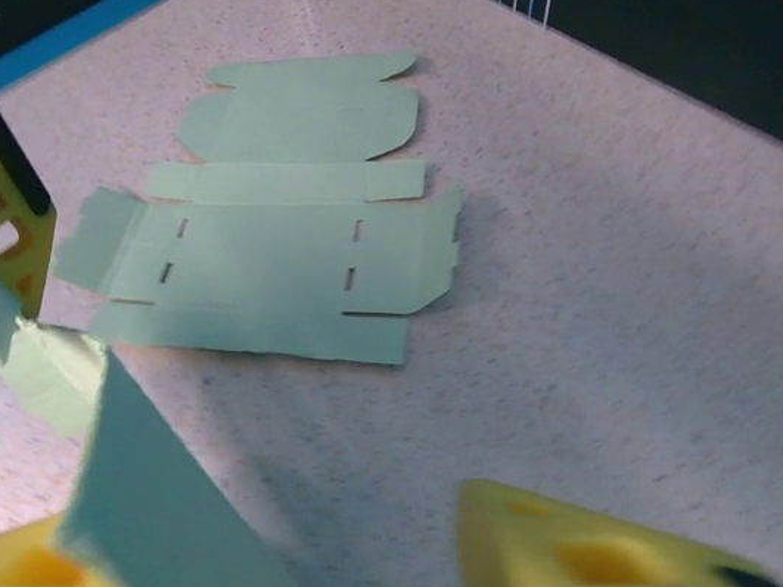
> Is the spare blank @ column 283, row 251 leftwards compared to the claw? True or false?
true
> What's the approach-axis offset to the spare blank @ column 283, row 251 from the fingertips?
341 mm.
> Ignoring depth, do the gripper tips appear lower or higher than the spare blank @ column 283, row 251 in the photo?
Lower.
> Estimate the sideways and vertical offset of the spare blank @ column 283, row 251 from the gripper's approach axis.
Left: 27 mm and down: 94 mm.
